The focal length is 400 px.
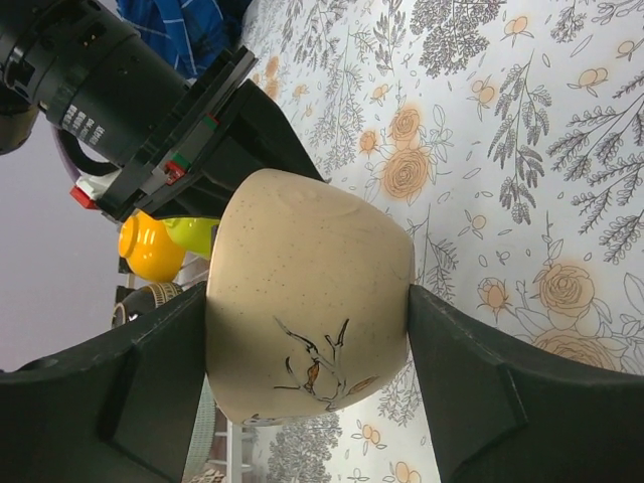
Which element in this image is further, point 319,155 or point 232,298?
point 319,155

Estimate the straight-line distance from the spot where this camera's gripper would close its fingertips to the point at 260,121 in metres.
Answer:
0.086

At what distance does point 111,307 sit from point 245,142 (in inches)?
21.89

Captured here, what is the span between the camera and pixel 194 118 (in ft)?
0.538

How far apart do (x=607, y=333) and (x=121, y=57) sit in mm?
262

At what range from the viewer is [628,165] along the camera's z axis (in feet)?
0.650

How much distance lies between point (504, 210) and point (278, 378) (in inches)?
7.31

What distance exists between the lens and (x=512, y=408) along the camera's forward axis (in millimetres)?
69

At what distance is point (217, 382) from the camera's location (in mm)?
128

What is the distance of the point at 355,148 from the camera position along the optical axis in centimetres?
35.6

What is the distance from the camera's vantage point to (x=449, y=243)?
26.7 cm

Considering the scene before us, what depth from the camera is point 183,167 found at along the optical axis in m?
0.162

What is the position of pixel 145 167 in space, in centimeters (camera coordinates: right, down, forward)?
(-7.2, -3.3, 16.7)

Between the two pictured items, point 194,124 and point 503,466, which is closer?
point 503,466

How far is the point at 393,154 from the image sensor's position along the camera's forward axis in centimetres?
32.0

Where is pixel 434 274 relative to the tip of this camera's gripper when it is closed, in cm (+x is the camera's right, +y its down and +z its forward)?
(8.4, 0.2, 12.2)

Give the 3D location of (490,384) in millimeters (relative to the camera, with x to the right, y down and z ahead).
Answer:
(35, 28, 77)

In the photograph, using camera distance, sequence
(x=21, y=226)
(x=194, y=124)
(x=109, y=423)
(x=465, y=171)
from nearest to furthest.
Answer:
(x=109, y=423) < (x=194, y=124) < (x=465, y=171) < (x=21, y=226)

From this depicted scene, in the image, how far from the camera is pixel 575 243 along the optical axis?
0.210m

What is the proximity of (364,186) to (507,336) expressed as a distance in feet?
0.835

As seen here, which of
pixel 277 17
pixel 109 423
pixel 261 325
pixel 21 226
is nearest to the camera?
pixel 109 423

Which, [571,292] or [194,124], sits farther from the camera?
[571,292]

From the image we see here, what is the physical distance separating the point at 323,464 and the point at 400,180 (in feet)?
0.768

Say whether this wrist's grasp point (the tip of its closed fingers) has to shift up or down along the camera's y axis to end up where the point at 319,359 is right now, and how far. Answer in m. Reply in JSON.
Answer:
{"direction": "down", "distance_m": 0.018}

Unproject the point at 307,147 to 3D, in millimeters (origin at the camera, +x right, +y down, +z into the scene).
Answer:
(-7, -102, 412)

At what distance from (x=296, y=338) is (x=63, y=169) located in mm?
611

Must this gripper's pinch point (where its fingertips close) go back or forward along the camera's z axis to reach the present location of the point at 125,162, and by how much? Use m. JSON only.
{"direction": "forward", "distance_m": 0.039}
